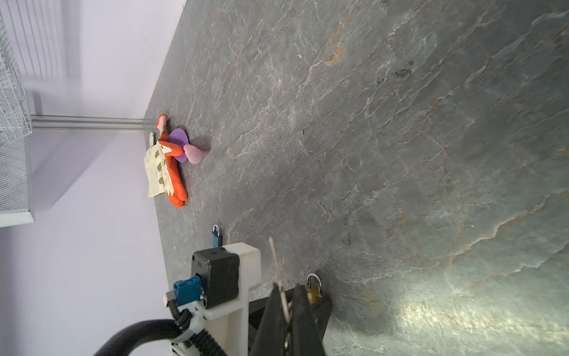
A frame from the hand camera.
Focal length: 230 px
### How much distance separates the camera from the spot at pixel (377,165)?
Close to 195 millimetres.

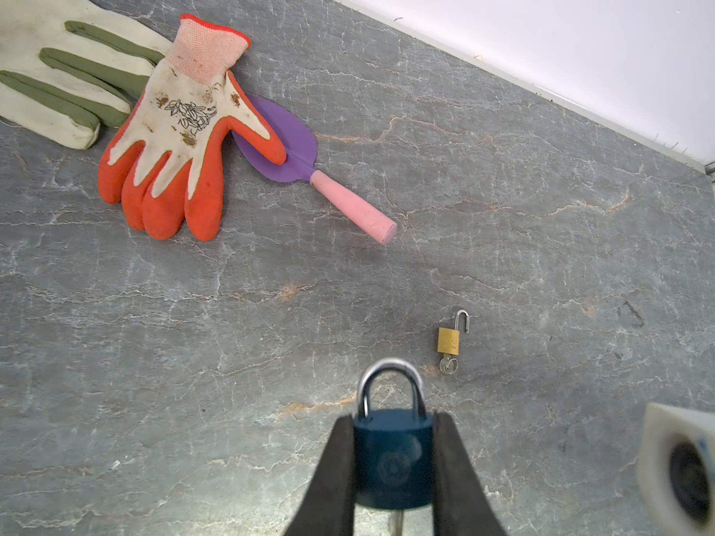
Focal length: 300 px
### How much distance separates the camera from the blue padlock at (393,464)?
Close to 76 millimetres.

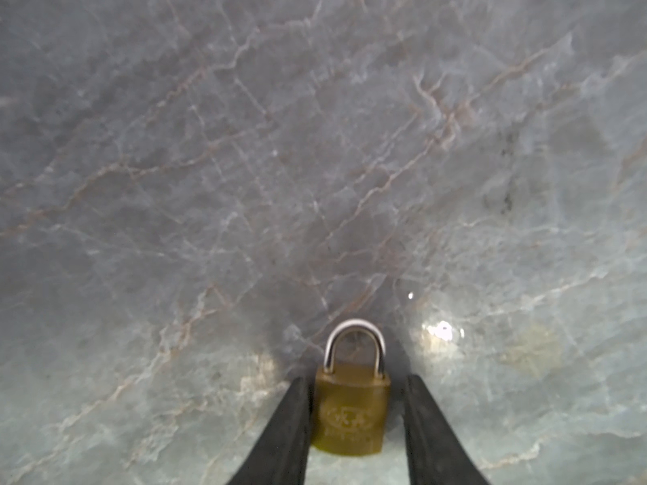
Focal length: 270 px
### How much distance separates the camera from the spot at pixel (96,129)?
Close to 94 millimetres.

